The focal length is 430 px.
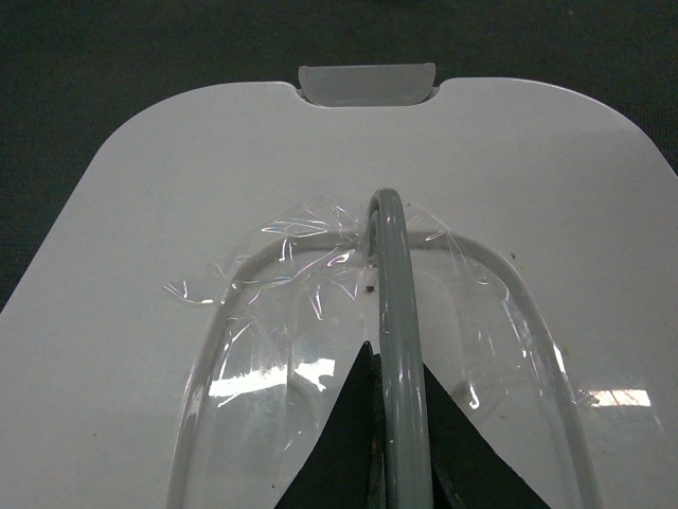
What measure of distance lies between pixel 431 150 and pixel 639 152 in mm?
79

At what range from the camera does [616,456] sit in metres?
0.11

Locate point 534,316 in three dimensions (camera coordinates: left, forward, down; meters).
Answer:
(-0.055, 0.125, 0.015)

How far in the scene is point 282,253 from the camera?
5.55 inches

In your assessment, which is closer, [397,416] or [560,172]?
[397,416]

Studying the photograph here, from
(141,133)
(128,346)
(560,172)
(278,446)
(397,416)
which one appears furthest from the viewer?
(141,133)

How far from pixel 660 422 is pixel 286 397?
99 mm

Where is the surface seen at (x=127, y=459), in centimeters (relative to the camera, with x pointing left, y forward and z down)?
(5.8, 11.3, 5.2)

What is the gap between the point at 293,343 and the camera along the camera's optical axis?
122mm

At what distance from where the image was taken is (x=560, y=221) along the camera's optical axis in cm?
15.1

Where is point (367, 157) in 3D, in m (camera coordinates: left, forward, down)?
(-0.008, 0.174, -0.044)

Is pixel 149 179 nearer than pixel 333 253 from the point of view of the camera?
No

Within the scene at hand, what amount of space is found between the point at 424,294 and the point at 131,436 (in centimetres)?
9.2

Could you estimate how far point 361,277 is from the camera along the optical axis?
0.14 meters

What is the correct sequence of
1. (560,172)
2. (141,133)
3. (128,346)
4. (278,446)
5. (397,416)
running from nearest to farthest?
(397,416), (278,446), (128,346), (560,172), (141,133)

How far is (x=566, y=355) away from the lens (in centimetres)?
11.9

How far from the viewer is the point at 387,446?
67 millimetres

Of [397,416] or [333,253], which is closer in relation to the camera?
[397,416]

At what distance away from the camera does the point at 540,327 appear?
0.12 meters

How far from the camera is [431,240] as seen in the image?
14.2 cm

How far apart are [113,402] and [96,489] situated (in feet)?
0.07

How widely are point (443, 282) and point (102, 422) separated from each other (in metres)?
0.11
